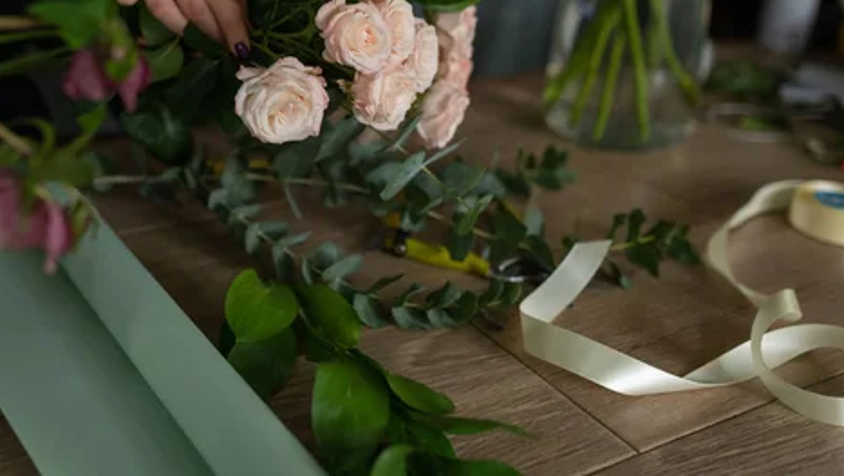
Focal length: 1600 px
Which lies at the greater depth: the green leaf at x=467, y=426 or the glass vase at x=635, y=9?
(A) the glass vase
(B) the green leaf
A
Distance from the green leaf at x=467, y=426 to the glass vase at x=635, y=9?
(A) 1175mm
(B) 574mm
B
